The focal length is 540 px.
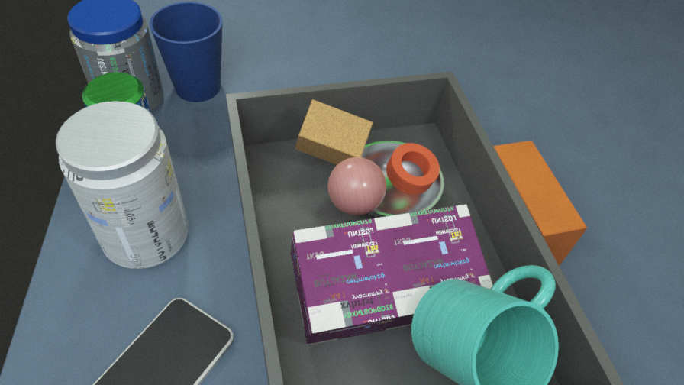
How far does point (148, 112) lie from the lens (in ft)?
1.483

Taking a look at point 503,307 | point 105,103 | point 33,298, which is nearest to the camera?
point 503,307

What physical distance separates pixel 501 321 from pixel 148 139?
323 mm

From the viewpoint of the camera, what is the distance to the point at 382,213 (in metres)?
0.545

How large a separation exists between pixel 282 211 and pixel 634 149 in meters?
0.447

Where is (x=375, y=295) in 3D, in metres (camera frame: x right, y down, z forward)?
(0.028, 0.086, 0.453)

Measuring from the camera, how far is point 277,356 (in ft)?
1.325

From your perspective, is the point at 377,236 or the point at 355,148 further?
the point at 355,148

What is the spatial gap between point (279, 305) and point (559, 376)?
0.258 m

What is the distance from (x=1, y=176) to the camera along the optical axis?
5.020 ft

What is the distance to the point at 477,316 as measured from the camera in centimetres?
37.7

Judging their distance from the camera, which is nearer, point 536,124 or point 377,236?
point 377,236

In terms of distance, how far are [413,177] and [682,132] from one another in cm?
39.9

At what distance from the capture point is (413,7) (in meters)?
0.842

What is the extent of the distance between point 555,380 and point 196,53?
49.6 cm

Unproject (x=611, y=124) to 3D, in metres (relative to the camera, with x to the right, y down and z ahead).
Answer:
(0.349, -0.088, 0.703)

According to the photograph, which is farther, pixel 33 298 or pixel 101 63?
pixel 101 63

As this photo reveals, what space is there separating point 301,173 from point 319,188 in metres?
0.029

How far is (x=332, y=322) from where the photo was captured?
0.439 metres

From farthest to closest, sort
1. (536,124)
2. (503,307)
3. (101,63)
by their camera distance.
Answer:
(536,124) > (101,63) > (503,307)

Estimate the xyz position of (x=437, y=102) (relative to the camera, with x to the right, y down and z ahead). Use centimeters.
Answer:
(11.5, -10.8, 65.1)

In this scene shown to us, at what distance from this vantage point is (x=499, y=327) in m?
0.449

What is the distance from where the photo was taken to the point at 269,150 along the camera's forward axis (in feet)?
2.065
